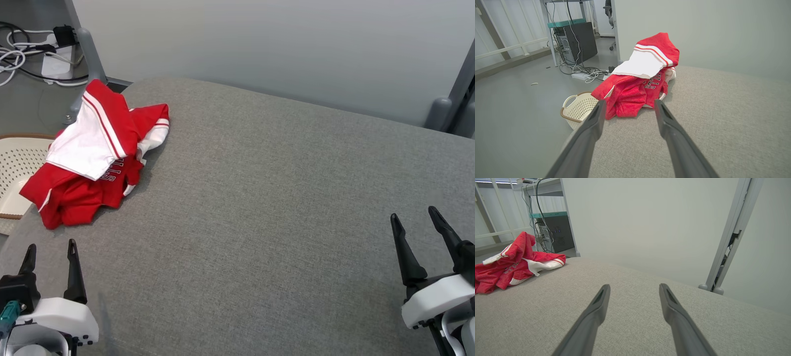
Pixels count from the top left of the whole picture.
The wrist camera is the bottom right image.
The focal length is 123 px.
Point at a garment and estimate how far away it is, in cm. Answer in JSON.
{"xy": [511, 269], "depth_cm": 33.2}
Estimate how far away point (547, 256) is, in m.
0.417
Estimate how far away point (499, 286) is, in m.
0.316
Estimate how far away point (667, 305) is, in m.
0.081
